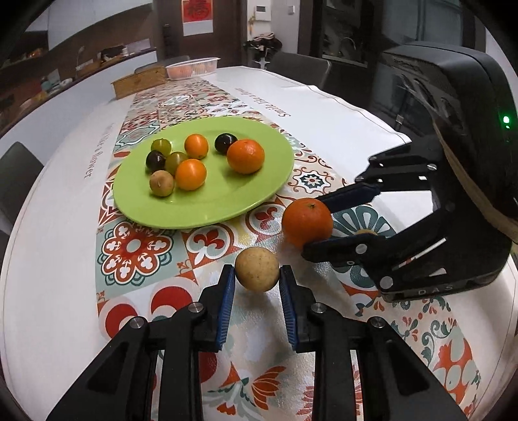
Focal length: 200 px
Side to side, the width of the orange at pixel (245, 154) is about 39 mm.
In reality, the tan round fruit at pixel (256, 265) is 26 mm wide.
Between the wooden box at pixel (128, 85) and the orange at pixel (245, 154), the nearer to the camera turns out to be the orange.
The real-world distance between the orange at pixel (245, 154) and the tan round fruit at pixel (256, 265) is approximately 124 mm.
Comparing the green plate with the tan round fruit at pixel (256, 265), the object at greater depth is the green plate.
